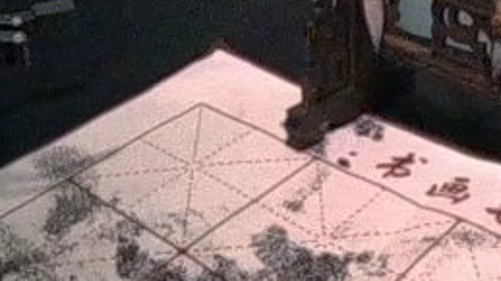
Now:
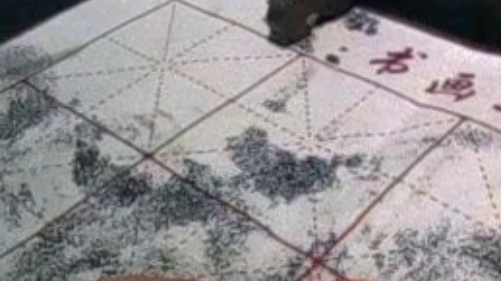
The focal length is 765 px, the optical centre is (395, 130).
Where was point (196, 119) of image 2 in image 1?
[224, 217]
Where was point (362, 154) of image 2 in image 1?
[370, 251]
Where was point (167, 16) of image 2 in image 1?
[195, 120]
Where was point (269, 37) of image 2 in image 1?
[287, 142]
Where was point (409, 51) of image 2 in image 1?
[411, 156]
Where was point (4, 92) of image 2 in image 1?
[52, 189]
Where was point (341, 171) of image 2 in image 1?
[352, 267]
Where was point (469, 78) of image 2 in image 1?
[464, 182]
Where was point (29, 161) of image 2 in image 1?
[77, 255]
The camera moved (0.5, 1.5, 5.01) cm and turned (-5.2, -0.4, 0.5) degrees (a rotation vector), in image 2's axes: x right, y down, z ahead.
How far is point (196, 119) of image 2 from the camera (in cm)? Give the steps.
In image 1: (224, 217)
Lens distortion: small
Corrected for the turn = (224, 217) rotated by (5.2, 0.4, -0.5) degrees = (231, 149)
Disparity in x = 231 - 196 = 35 px
Pixels from centre = 231 - 395 = -164 px
Depth = (focal length * move right - pixels from centre * move ahead) / disparity = (765 * 0.5 - (-164) * 5.01) / 35 = (382.5 - (-821.64)) / 35 = 1204.14 / 35 = 34.4 cm
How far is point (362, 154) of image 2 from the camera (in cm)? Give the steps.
In image 1: (370, 251)
Lens distortion: small
Corrected for the turn = (370, 251) rotated by (5.2, 0.4, -0.5) degrees = (376, 181)
Disparity in y = 181 - 154 = 27 px
Pixels from centre = 181 - 130 = 51 px
Depth = (focal length * move down - pixels from centre * move ahead) / disparity = (765 * 1.5 - 51 * 5.01) / 27 = (1147.5 - 255.51) / 27 = 891.99 / 27 = 33.0 cm
